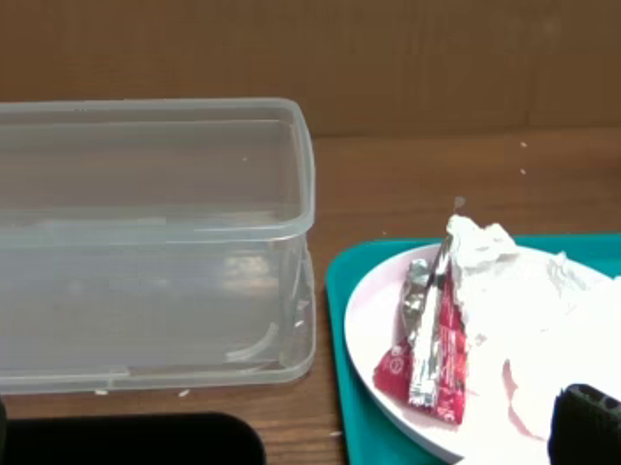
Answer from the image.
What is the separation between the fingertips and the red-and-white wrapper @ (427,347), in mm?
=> 217 millimetres from the fingertips.
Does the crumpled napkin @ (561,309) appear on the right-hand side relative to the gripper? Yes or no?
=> Yes.
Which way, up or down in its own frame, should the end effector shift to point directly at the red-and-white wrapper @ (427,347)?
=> You'd move down.
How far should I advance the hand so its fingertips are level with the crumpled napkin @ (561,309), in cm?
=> 19.8 centimetres ahead.
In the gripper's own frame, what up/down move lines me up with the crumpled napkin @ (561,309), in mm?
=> Move the gripper 126 millimetres down.
